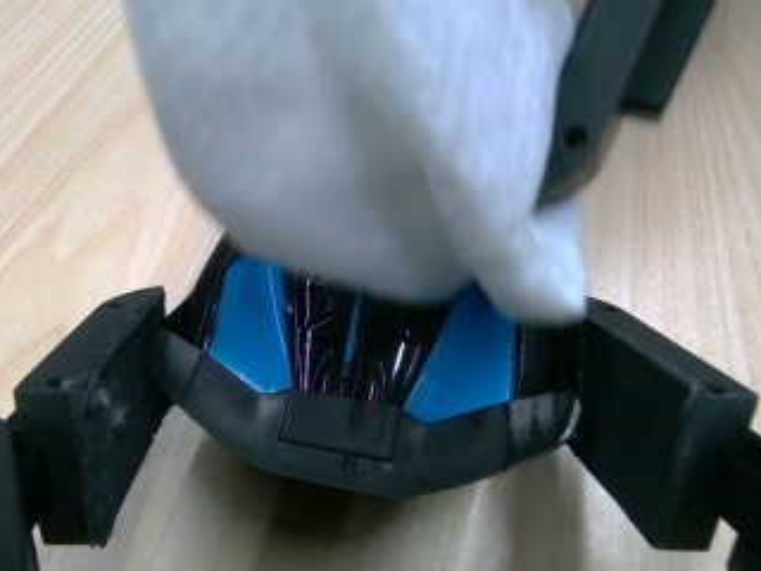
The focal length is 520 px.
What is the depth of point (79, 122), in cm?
17.5
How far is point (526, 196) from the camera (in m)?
0.06
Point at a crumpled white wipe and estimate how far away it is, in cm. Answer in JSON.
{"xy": [362, 132], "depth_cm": 6.1}
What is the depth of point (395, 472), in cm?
6.7
